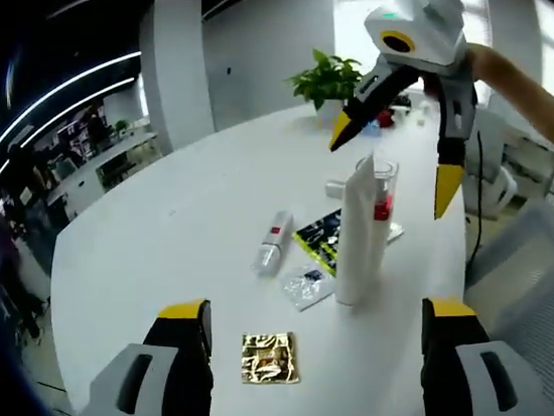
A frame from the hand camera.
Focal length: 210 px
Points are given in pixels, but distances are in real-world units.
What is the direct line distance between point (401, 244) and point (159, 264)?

around 42.9 centimeters

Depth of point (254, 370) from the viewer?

around 18.8 centimeters

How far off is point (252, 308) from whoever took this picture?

around 25.8 centimeters

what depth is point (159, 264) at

around 34.9 centimeters

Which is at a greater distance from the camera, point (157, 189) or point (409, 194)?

point (157, 189)

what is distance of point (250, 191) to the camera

around 50.7 centimeters

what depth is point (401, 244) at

around 29.8 centimeters

